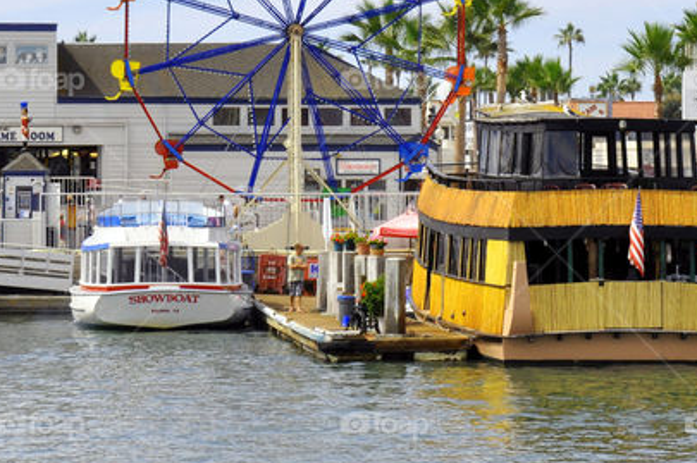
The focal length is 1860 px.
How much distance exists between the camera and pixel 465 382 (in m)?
36.9

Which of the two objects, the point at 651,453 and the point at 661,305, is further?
the point at 661,305

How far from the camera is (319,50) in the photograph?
6616cm

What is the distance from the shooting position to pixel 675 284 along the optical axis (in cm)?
3860

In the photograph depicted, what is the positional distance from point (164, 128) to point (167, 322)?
95.7 ft

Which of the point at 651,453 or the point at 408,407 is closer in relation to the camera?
the point at 651,453

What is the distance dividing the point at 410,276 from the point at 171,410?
14.1m

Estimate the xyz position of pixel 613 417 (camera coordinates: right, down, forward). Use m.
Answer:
(4.56, 3.19, 32.29)

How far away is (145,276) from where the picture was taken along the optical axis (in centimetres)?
4981

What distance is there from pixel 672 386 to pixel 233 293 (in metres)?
16.8

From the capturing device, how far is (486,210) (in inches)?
1578

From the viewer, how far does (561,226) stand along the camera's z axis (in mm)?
38219

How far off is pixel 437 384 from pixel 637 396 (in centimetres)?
415

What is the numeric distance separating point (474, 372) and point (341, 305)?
5.74 meters

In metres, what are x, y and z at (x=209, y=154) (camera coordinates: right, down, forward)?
(-5.74, -3.19, 76.52)

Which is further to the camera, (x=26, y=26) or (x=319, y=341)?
(x=26, y=26)

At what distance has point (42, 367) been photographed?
41.2 meters

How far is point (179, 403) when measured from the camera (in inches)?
1372

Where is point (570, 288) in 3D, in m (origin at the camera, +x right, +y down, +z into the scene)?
(4.58, 1.17, 38.49)

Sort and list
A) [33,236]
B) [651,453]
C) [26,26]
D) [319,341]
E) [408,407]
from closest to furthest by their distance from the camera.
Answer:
[651,453] → [408,407] → [319,341] → [33,236] → [26,26]

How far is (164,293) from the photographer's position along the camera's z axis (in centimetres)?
4908

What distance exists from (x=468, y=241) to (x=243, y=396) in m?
8.18

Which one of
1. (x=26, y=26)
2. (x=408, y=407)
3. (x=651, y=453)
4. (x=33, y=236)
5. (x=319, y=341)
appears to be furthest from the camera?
(x=26, y=26)
